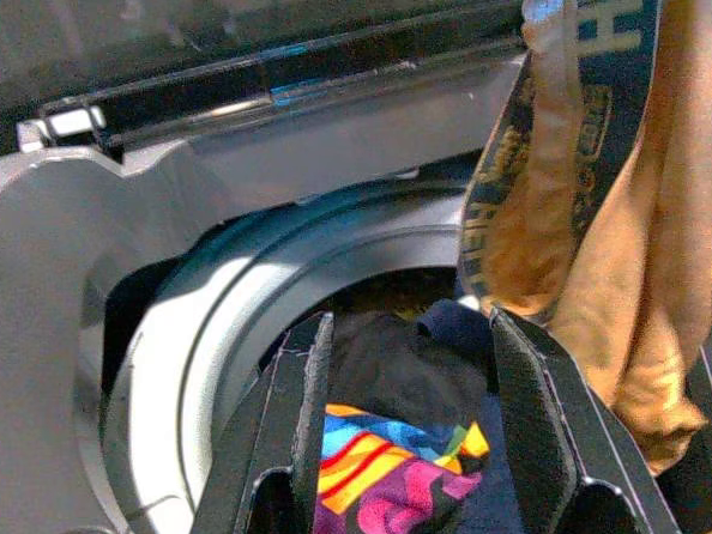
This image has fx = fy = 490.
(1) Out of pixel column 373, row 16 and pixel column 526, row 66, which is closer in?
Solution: Pixel column 526, row 66.
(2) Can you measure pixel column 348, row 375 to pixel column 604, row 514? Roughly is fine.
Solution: 33 cm.
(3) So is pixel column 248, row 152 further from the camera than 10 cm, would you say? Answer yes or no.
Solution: Yes.
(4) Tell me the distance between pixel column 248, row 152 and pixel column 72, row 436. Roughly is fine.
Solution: 17 cm.
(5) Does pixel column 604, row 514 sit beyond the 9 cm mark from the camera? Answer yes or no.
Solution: No.
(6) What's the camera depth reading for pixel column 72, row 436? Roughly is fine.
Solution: 21 cm.
